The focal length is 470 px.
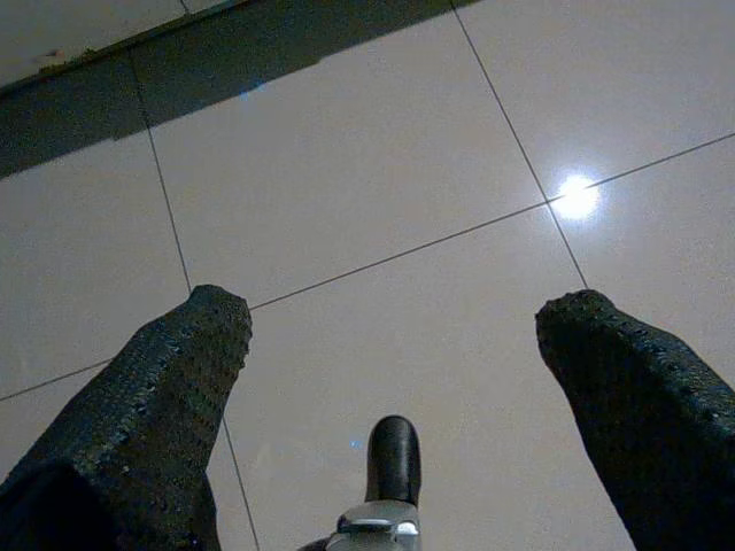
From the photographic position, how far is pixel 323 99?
2.539ft

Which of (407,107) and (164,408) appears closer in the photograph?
(164,408)

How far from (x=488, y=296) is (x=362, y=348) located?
0.651 feet

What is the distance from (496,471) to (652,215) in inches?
17.21

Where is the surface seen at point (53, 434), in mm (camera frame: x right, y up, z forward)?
(-41, -21, 60)

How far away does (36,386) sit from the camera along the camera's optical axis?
2.376 ft

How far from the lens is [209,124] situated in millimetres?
781

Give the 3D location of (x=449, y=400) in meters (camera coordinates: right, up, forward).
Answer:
(0.115, -0.182, 0.653)

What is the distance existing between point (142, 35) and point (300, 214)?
44.3cm

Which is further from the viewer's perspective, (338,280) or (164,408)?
(338,280)

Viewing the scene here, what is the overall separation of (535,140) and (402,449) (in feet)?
1.666

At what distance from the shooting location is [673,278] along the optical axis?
2.222 feet

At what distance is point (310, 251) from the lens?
0.720m

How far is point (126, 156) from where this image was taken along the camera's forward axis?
0.785 m

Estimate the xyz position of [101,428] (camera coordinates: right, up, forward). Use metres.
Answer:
(-0.035, -0.021, 0.060)

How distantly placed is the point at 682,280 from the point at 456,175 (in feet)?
1.192

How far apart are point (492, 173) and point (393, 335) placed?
0.295 metres

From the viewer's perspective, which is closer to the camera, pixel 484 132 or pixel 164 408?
pixel 164 408

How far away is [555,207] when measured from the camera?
2.331 feet

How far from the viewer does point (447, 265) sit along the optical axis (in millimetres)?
693

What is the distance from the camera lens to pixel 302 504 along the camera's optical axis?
645 mm
